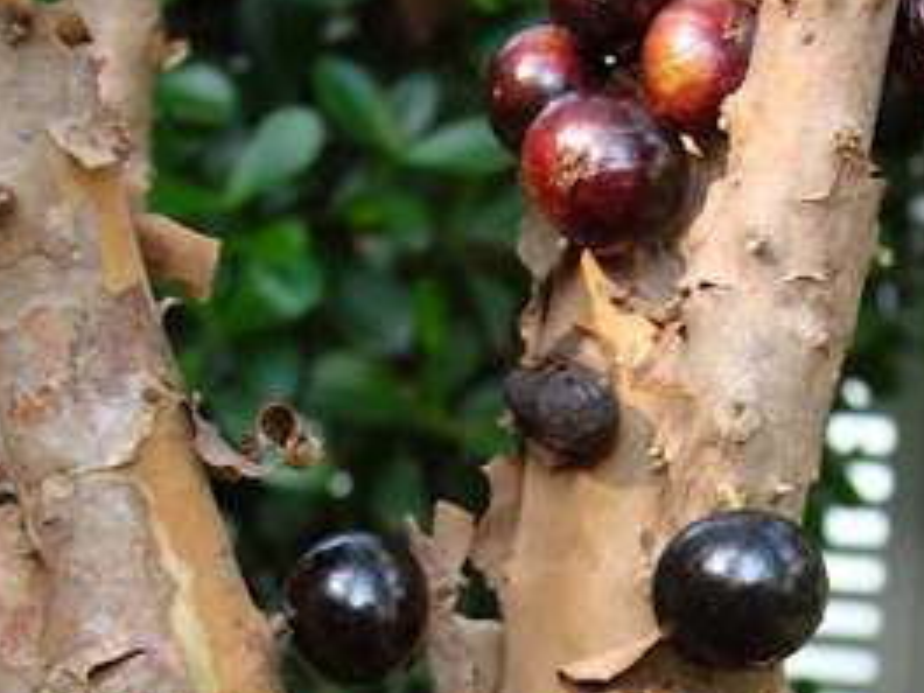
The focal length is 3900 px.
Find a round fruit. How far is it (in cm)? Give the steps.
Position in the image: (740, 589)
Edges: (656, 603), (824, 575)
Apparent size = √((824 - 656)² + (603 - 575)²) = 170 px
Actual size ≈ 2.4 cm
Distance = focal length × actual size / apparent size = 3900 × 2.4 / 170 = 55.1 cm
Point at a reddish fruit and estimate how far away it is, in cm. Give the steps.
Position in the image: (603, 173)
Edges: (530, 127), (673, 215)
Apparent size = √((673 - 530)² + (215 - 127)²) = 168 px
Actual size ≈ 2.5 cm
Distance = focal length × actual size / apparent size = 3900 × 2.5 / 168 = 58.0 cm
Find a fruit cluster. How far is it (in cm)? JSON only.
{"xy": [596, 96], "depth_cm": 61.0}
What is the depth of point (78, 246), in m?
0.568
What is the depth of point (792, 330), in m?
0.572
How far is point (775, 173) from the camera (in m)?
0.576
